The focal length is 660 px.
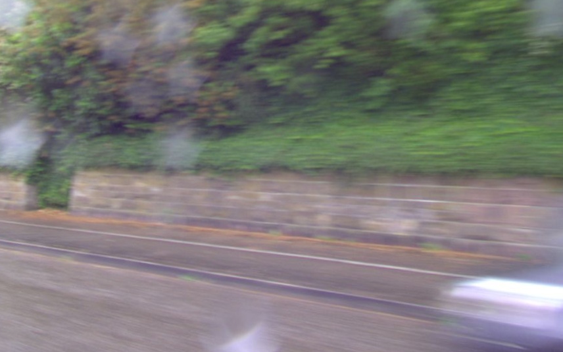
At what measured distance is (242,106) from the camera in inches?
442

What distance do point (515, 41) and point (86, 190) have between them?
26.4ft

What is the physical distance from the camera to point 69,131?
44.7 ft

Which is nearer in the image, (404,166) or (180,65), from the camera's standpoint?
(404,166)

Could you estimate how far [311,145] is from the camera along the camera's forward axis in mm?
10154

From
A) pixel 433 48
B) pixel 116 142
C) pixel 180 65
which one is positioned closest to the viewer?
pixel 433 48

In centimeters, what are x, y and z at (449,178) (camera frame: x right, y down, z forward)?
(216, 2, 909)

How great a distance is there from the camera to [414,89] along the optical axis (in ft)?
32.3

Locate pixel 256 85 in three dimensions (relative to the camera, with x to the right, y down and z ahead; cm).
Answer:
(-42, -148, 1104)

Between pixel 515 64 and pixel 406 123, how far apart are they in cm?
156

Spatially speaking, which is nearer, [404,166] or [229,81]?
[404,166]

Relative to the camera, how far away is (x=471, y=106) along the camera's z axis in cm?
935

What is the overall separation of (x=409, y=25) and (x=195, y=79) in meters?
4.07

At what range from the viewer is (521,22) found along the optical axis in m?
9.07

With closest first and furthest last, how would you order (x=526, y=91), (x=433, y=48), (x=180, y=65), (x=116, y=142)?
(x=526, y=91), (x=433, y=48), (x=180, y=65), (x=116, y=142)

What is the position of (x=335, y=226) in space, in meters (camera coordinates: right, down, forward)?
(0.75, 0.69, 9.82)

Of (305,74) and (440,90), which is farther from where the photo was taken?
(305,74)

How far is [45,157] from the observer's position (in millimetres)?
13467

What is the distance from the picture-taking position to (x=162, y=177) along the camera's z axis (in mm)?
11499

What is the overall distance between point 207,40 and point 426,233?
4490 millimetres

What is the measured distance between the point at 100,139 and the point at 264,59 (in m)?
3.93

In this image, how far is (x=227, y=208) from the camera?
10.8 m

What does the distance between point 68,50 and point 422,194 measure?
6.65 metres
